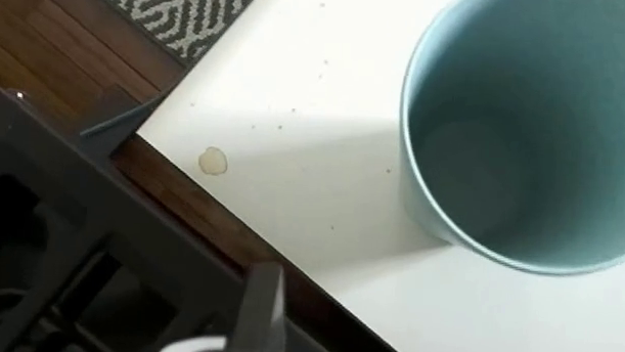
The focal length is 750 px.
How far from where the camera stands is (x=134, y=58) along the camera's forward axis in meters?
1.339

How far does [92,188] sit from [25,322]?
0.190 feet

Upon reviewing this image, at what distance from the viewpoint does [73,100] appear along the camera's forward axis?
1.326 meters

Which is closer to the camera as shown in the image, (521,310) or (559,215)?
(559,215)

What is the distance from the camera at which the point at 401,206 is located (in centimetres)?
34.7

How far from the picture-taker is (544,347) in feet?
1.108

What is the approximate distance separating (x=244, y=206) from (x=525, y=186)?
0.131 m

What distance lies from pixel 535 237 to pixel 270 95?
137 millimetres

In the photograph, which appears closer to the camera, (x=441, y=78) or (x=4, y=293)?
(x=441, y=78)

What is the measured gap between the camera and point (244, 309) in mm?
136

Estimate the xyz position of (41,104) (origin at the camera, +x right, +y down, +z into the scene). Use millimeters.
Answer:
(-466, -122, 1325)

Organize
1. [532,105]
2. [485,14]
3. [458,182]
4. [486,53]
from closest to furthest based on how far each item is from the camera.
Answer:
[485,14] → [486,53] → [532,105] → [458,182]

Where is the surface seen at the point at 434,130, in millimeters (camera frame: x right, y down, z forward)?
(58, -21, 354)

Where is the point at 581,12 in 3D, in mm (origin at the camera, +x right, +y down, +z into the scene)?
(89, -54, 246)

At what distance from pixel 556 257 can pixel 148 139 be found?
193 mm

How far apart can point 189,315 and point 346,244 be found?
0.081 m

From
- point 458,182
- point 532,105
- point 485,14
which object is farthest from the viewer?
point 458,182

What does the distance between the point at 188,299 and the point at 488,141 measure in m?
0.158

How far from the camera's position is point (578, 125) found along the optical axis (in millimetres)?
298

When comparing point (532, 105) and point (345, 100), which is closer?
point (532, 105)

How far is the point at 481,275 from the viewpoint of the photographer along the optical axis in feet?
1.124

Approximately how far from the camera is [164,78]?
4.378 feet

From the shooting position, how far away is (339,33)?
36.2 cm
